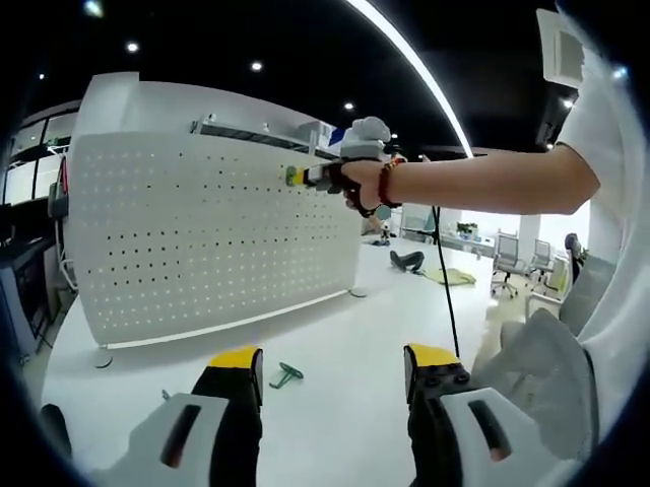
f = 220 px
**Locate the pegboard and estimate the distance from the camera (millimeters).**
(x=203, y=233), 331 millimeters

